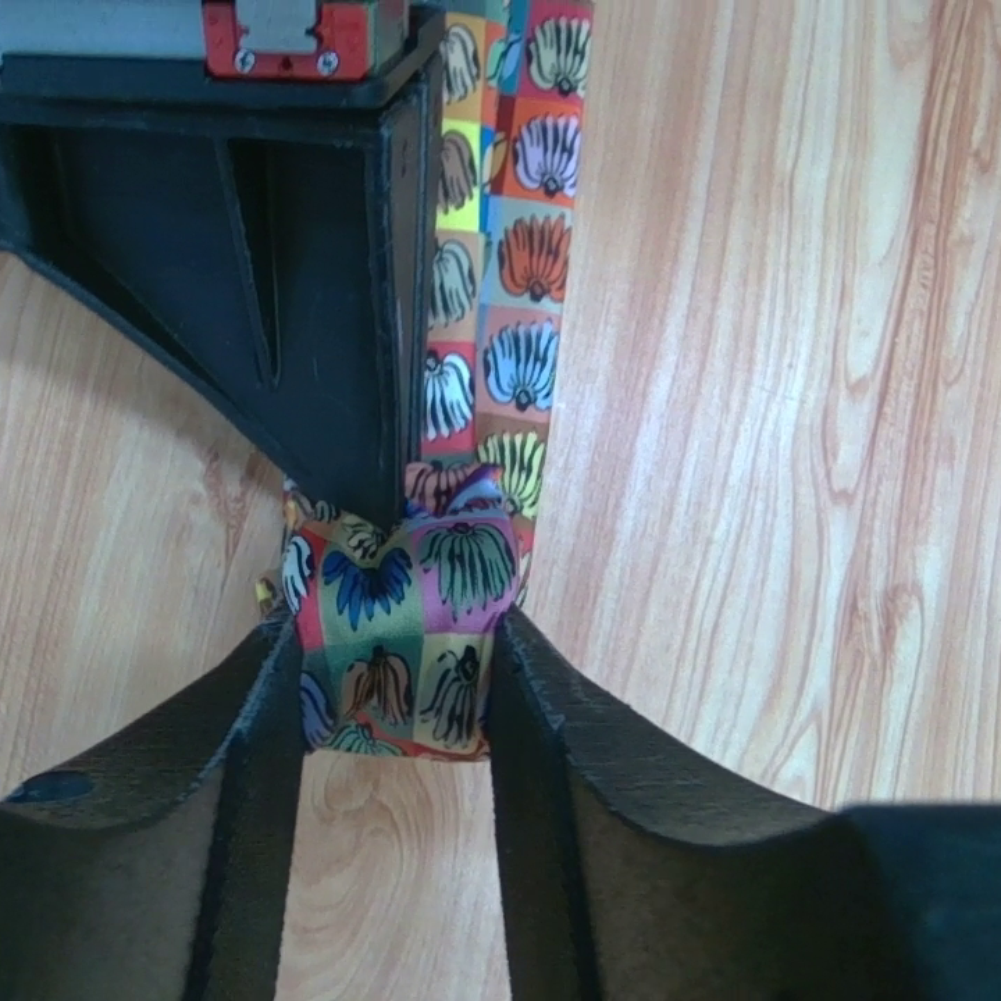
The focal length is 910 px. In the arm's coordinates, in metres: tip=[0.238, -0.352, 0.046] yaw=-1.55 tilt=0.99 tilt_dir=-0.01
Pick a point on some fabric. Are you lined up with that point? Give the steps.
Fabric: pixel (406, 592)
Going straight down, the gripper lands at: (398, 624)
Offset right in the image ~ 0.001 m
Offset up in the image ~ 0.006 m
Image right, in the arm's axes = (cos(yaw), sin(yaw)) = (cos(-1.55), sin(-1.55)) = (0.021, -1.000)
Image up, in the arm's axes = (-sin(yaw), cos(yaw)) = (1.000, 0.021)
Move = offset right * image right + offset up * image up = 0.001 * (0.021, -1.000) + 0.006 * (1.000, 0.021) = (0.006, -0.001) m
Target = tip + move = (0.238, -0.352) + (0.006, -0.001) = (0.244, -0.353) m
Distance to move = sqrt(0.006**2 + (-0.001)**2) = 0.006 m
Lined up (within 0.02 m)? 0.006 < 0.02, so yes
